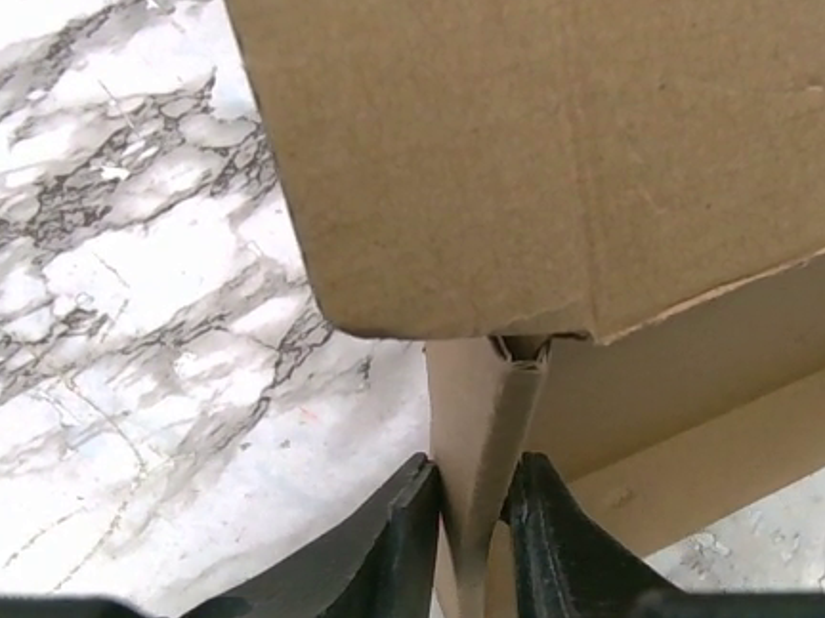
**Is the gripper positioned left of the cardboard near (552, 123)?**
yes

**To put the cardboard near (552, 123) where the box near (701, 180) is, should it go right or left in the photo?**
right

